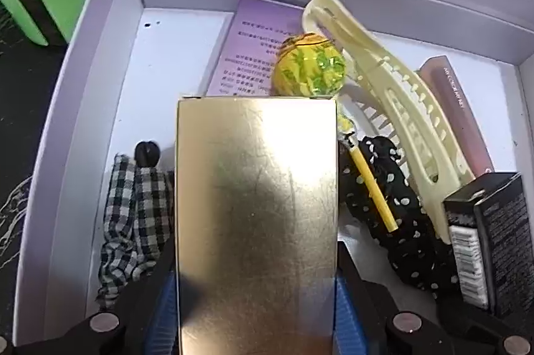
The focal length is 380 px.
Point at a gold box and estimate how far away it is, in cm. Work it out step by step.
Position in the image: (256, 258)
Endpoints: (176, 261), (336, 261)
Span in pixels = 336 - 176 = 160 px
Physical span ≈ 4.4 cm
Depth = focal length · physical span / span in pixels = 380 · 4.4 / 160 = 10.5 cm
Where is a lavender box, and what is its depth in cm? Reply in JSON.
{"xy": [78, 78], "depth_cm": 11.7}
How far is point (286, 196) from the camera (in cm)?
10.3
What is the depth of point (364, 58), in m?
0.145
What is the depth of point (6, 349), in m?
0.062
